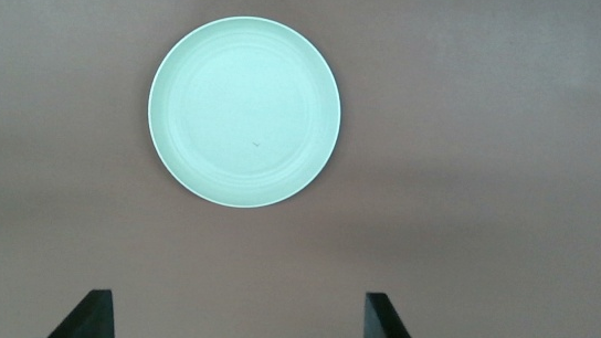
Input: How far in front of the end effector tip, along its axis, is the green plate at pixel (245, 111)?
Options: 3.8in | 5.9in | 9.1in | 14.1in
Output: 14.1in
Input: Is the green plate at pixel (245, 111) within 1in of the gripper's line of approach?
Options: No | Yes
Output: No
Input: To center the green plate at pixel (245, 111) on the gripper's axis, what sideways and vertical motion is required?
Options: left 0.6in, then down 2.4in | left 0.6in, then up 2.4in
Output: left 0.6in, then up 2.4in
